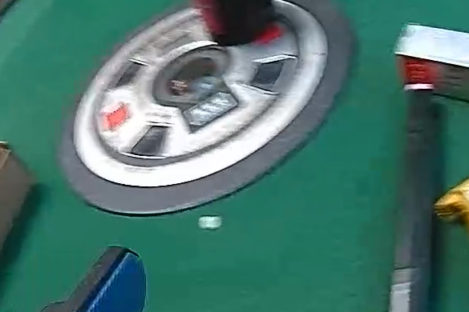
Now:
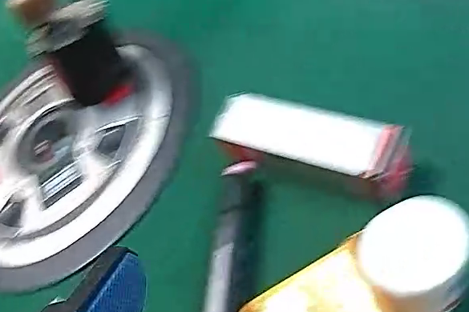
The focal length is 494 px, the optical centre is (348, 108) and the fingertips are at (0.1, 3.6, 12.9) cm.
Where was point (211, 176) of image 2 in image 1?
[382, 102]
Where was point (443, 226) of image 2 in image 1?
out of view
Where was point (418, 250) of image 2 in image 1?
out of view
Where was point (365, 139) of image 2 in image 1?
out of view
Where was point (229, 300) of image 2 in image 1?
[424, 196]
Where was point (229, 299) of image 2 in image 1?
[424, 195]
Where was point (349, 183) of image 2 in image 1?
out of view
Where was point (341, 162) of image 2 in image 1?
out of view
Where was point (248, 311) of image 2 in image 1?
[455, 196]
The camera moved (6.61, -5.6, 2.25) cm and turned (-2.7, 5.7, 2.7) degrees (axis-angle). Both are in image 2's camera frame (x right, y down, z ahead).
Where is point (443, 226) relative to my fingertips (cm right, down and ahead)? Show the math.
Same point in image 1: out of view, so can't triangulate
Estimated depth ≈ 16.1 cm
Right of the camera ≈ 3.2 cm
Down from the camera ≈ 4.0 cm
Offset = (right, down, depth) − fingertips = (3.2, 4.0, 16.1) − (0.1, 3.6, 12.9) = (3.1, 0.4, 3.2) cm
If I closed now, would that point be between the fingertips? no
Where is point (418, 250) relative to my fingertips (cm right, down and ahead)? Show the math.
Same point in image 1: out of view, so can't triangulate
Estimated depth ≈ 15.6 cm
Right of the camera ≈ 2.3 cm
Down from the camera ≈ 4.7 cm
Offset = (right, down, depth) − fingertips = (2.3, 4.7, 15.6) − (0.1, 3.6, 12.9) = (2.2, 1.1, 2.7) cm
If I closed now, would that point be between the fingertips? no
